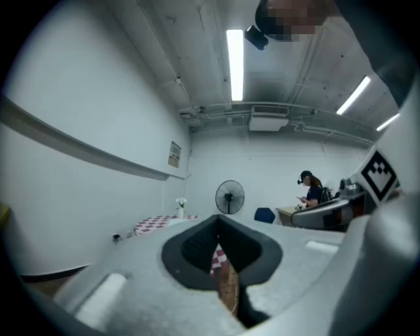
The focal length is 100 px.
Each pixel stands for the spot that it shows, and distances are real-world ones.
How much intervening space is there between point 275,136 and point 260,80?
5.137ft

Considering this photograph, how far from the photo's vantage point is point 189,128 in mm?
2837

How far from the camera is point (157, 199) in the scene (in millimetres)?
1761

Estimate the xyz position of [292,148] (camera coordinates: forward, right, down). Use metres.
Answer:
(2.373, 2.207, -0.539)

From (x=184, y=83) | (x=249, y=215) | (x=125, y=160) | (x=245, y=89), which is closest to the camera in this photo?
(x=125, y=160)

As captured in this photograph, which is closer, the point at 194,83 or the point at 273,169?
the point at 194,83

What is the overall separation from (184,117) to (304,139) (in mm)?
3577

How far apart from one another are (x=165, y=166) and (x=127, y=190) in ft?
2.688

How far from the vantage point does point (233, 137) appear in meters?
2.727

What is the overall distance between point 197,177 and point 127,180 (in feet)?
5.492

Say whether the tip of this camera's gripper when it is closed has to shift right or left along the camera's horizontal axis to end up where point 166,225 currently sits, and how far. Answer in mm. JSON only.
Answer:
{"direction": "left", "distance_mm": 527}

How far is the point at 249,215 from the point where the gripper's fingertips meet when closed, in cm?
249.6

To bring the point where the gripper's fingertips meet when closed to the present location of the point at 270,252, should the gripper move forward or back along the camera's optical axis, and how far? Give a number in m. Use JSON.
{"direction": "back", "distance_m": 0.063}

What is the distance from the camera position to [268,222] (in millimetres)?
1681

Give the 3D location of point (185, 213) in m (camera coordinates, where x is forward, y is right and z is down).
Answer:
(2.435, -0.770, 1.222)

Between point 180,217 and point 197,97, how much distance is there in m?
2.420

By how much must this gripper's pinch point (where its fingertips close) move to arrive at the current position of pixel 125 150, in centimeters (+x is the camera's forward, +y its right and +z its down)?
(90.9, -115.2, -27.3)

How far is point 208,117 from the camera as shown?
2.400m

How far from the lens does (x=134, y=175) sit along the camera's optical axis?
1.291m

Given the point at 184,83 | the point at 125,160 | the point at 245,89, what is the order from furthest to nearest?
1. the point at 245,89
2. the point at 184,83
3. the point at 125,160

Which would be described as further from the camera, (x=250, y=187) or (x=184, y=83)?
(x=250, y=187)

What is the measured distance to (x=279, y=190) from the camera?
2204 mm

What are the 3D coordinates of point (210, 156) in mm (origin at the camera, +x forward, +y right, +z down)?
(2708, -114, -287)

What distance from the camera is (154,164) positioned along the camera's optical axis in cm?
155.3

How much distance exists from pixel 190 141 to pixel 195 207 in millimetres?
1902

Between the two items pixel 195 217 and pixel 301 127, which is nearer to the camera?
pixel 195 217

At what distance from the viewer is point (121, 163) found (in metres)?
1.085
